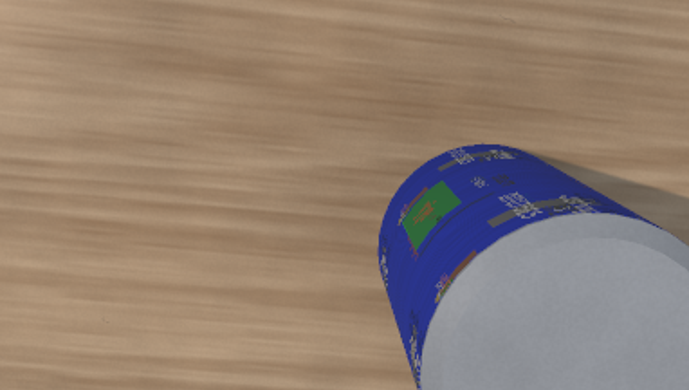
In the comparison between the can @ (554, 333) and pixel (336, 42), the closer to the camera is the can @ (554, 333).
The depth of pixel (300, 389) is 31.8 centimeters.
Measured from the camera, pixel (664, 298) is 19.0 centimeters away.
